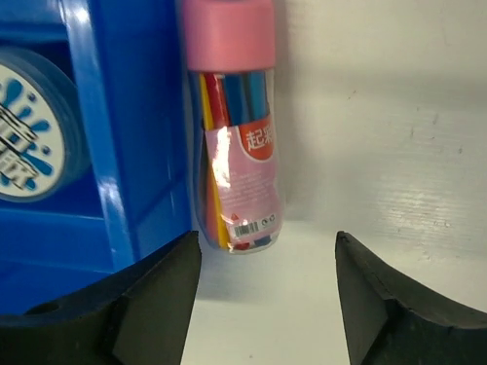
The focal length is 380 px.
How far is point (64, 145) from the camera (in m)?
0.152
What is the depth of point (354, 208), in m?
0.231
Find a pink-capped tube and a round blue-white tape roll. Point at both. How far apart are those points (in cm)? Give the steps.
Pink-capped tube: pixel (230, 29), depth: about 16.2 cm
Round blue-white tape roll: pixel (24, 150), depth: about 15.5 cm
Offset in the image plane: about 9.9 cm
Depth offset = 16.2 - 15.5 = 0.7 cm
Total distance = sqrt(offset in the image plane^2 + depth offset^2) = sqrt(9.9^2 + 0.7^2) = 9.9 cm
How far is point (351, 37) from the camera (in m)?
0.192
